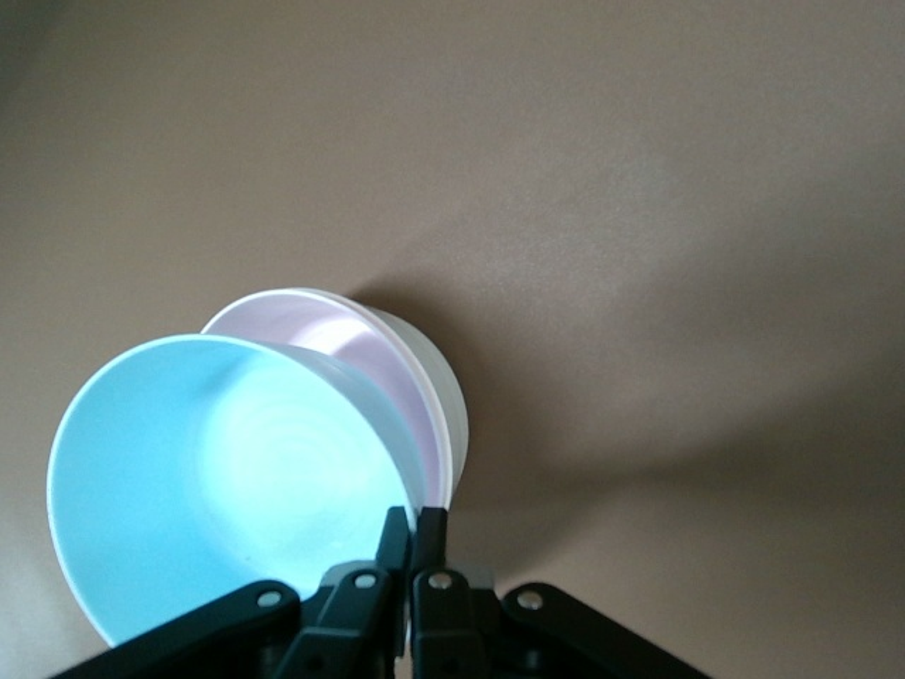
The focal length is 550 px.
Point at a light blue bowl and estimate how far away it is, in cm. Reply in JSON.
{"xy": [221, 463], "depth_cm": 20.3}
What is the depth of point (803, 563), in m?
0.18
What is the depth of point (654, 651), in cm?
9.5
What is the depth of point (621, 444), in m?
0.20
